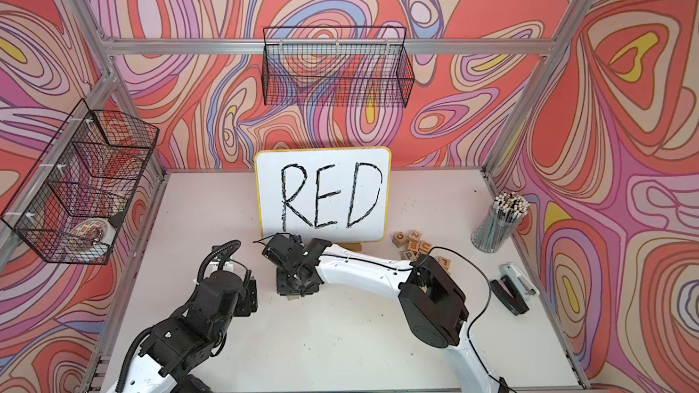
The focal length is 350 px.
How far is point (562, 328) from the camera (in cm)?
92.0
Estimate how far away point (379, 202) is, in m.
0.93
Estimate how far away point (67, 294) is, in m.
0.80
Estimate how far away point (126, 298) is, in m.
0.95
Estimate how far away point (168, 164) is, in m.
1.24
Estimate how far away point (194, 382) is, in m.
0.68
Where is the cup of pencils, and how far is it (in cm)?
(507, 209), 88.9 cm
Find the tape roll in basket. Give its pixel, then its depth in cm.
(102, 230), 72.7 cm
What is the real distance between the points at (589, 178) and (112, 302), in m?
1.27
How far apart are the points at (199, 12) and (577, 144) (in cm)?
99.5
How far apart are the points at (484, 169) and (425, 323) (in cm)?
91.2
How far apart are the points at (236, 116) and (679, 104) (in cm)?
102.3
